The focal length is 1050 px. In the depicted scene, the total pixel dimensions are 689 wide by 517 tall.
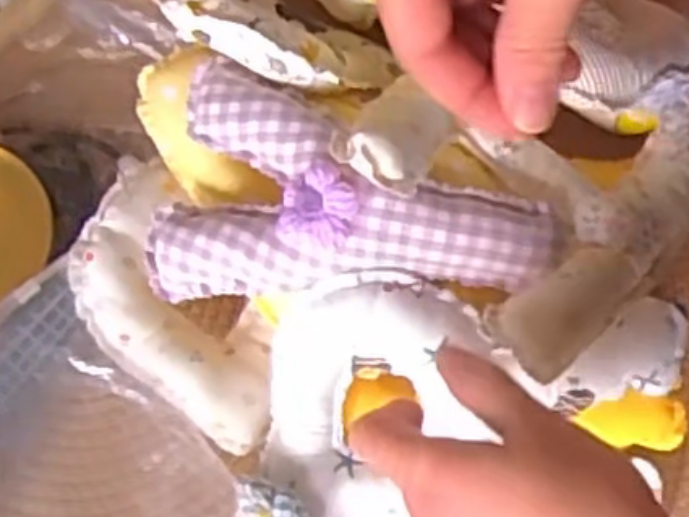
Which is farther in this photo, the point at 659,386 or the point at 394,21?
the point at 659,386

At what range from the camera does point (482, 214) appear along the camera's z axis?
1.575 ft

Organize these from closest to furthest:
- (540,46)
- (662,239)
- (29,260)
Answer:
(540,46) → (662,239) → (29,260)

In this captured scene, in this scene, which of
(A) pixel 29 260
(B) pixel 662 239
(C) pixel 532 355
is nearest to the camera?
(C) pixel 532 355

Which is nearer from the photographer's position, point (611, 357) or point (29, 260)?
point (611, 357)

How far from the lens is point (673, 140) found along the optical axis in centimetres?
53.4

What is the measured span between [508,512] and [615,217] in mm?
186

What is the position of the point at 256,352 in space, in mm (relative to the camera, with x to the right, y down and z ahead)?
(-44, 47, 531)

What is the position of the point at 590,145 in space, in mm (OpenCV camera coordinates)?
(133, -61, 559)

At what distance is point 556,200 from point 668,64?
0.09 meters

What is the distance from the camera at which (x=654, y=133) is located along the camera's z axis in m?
0.54

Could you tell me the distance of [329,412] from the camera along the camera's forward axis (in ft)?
1.65

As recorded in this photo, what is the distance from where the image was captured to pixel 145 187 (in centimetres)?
53.2

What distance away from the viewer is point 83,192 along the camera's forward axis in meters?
0.57

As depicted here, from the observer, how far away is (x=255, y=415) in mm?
523

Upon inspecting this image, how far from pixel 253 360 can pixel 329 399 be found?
5.0 centimetres

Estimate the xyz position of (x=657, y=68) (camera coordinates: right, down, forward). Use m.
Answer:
(0.149, -0.090, 0.489)

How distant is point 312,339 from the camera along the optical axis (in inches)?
19.35

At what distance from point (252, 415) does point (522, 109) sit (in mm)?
259

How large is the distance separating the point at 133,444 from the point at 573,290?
24.1cm

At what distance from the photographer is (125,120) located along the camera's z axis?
0.60 metres

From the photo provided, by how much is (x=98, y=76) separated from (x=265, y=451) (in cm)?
24.6

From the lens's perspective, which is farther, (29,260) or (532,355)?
(29,260)
